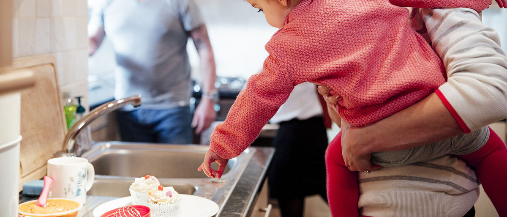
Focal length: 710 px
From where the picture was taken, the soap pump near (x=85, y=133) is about 1890 millimeters away.
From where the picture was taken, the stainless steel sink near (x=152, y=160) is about 1983 millimeters away.
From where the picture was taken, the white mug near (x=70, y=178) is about 1475 millimeters away.
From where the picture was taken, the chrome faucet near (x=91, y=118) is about 1639 millimeters away.
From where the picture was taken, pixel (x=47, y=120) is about 1669 millimeters away.
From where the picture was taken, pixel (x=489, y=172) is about 1268 millimeters away.
